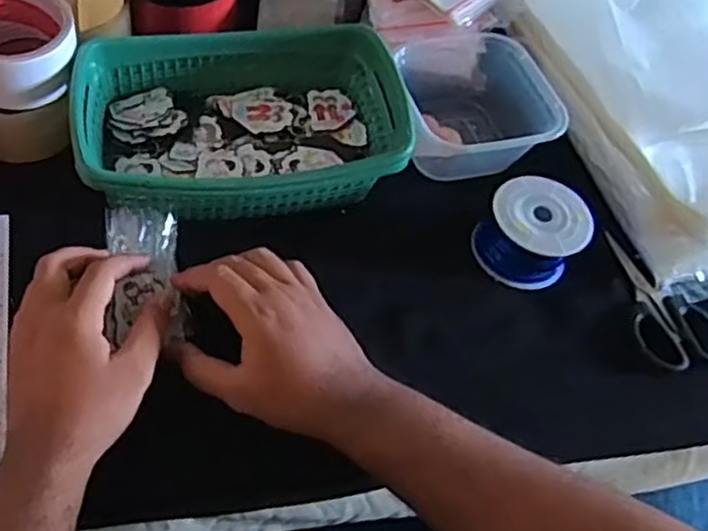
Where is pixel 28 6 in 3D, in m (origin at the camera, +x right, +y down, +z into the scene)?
(-0.258, -0.206, 0.508)

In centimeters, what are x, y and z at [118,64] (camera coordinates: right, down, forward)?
(-18.8, -16.1, 53.0)

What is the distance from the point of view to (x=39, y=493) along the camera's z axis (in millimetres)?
363

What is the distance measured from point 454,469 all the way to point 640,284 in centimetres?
24.9

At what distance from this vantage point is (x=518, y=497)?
396 millimetres

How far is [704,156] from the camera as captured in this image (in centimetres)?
59.3

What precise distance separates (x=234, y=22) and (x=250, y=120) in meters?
0.132

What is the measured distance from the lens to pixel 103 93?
20.72 inches

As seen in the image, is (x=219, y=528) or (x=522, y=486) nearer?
(x=522, y=486)

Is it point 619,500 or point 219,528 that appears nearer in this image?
point 619,500

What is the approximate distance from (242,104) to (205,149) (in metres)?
0.060

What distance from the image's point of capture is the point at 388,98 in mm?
545

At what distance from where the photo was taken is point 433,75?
2.069ft

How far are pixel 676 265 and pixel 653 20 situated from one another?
0.733ft

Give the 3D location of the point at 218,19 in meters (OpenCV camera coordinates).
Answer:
(-0.124, -0.226, 0.619)

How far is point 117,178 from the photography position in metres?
0.460

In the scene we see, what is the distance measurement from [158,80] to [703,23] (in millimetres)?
465

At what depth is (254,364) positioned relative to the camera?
43.0 centimetres

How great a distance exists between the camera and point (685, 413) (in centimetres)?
55.1

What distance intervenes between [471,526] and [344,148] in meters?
0.287
